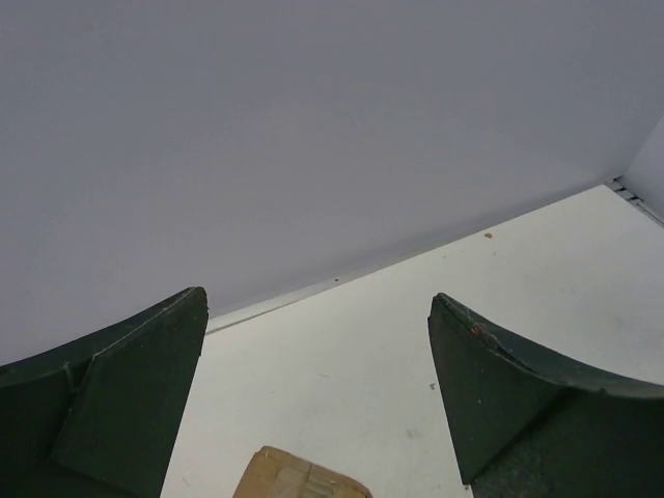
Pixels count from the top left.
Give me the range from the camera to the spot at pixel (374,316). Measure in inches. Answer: 25.5
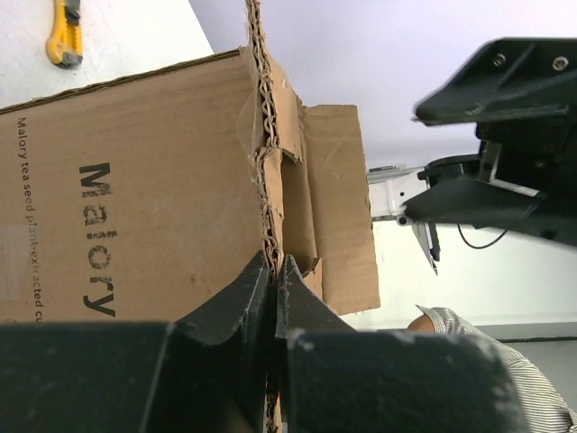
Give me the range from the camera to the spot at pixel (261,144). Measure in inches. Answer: 5.5
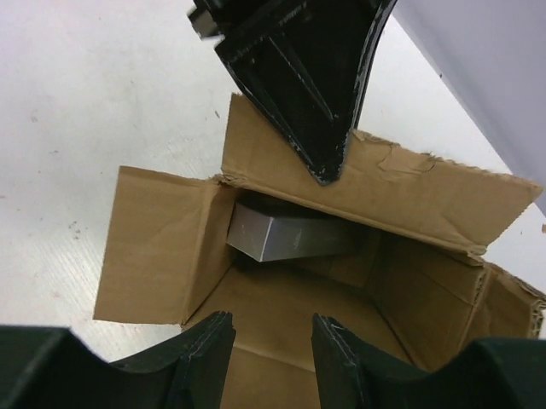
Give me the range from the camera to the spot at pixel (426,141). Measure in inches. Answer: 19.3
